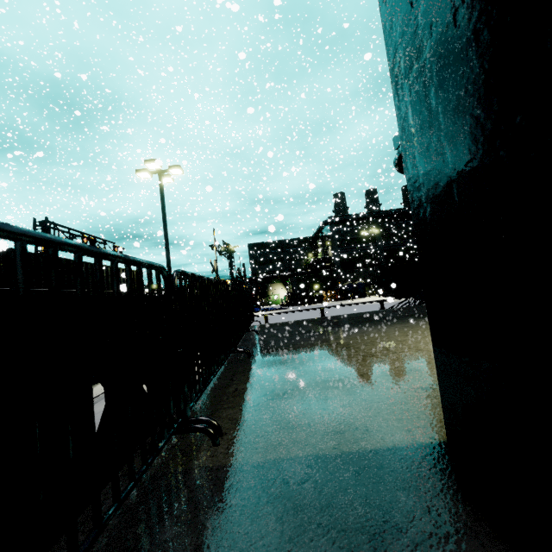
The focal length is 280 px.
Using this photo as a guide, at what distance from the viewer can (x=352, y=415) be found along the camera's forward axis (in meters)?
1.62

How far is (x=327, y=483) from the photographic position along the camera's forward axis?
42.4 inches

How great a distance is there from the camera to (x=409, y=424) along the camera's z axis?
144cm

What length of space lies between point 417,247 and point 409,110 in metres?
0.58

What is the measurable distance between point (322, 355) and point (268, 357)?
0.67 meters

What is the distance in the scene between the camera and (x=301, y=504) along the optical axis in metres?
0.98

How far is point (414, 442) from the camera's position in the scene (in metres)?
1.28

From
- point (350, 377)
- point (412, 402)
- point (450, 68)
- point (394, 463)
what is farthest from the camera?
point (350, 377)

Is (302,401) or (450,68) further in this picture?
(302,401)

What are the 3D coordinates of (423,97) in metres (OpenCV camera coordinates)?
(0.57, -0.69, 1.06)

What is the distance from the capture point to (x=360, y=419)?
61.2 inches

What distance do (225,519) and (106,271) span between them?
454 inches

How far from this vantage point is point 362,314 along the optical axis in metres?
7.00

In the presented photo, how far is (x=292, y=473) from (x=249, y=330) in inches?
174

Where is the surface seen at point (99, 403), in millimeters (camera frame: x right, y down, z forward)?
(-4813, 3471, 7531)

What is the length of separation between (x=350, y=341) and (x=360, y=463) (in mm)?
2711

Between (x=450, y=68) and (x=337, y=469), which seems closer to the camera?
(x=450, y=68)

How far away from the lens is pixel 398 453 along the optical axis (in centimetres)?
121

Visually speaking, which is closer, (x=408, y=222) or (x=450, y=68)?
(x=450, y=68)

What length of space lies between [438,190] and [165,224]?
51.7 ft

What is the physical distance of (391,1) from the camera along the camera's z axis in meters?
1.21

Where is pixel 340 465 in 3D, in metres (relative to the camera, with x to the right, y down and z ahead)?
(0.27, 0.81, 1.18)

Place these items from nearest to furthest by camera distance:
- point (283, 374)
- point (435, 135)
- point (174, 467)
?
point (435, 135), point (174, 467), point (283, 374)
